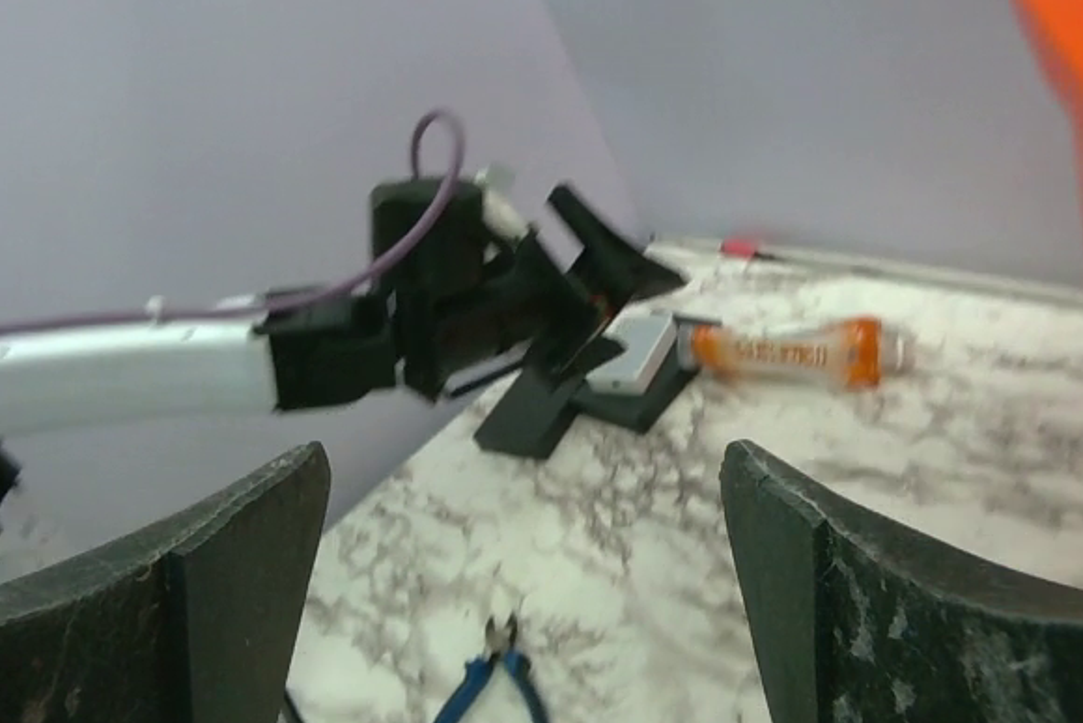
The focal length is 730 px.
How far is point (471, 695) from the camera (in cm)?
59.1
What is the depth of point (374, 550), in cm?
79.9
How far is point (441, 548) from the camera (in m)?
0.755
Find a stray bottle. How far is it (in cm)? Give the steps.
Pixel: (850, 354)
Endpoints: (678, 352), (912, 352)
Apparent size = 912 − 678 = 234 px
Physical size ≈ 21.9 cm
Depth = focal length × physical size / apparent size = 730 × 21.9 / 234 = 68.3 cm
